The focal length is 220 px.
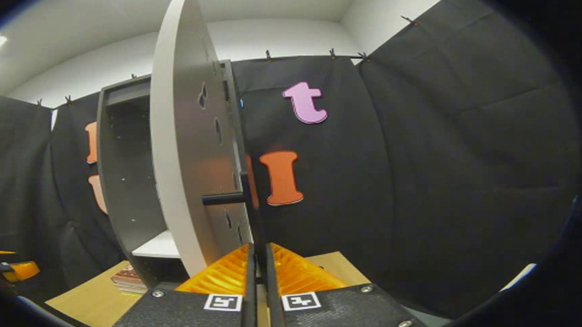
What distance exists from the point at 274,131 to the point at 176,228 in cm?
104.7

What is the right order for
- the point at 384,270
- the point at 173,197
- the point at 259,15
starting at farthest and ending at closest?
the point at 259,15 → the point at 384,270 → the point at 173,197

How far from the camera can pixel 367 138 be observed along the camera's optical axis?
3.835ft

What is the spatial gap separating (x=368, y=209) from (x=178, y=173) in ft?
3.916

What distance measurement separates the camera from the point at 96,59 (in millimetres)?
1264

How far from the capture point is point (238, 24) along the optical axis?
5.698 ft

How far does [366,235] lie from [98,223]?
62.60 inches

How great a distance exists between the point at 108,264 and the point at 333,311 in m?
1.520

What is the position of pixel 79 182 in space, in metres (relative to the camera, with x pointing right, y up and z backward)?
(-1.223, -0.133, -0.799)

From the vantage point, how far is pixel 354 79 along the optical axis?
1197 millimetres

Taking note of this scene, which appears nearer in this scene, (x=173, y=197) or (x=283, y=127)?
(x=173, y=197)

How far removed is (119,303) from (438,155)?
159.9 cm

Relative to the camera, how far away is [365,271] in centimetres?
113.0

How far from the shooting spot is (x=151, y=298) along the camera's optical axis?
2.12 inches

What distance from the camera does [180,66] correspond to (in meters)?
0.122

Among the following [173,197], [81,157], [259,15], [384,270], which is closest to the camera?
[173,197]

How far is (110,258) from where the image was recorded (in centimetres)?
85.1

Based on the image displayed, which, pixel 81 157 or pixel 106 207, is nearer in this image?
pixel 106 207

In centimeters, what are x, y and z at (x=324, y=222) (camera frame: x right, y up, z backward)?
(19.0, -36.0, -113.0)

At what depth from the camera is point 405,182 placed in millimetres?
1068

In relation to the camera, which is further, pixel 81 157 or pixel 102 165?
pixel 81 157

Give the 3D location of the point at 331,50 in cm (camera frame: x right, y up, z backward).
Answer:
(29.1, 80.9, -118.8)

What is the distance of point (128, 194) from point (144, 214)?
13.8 cm
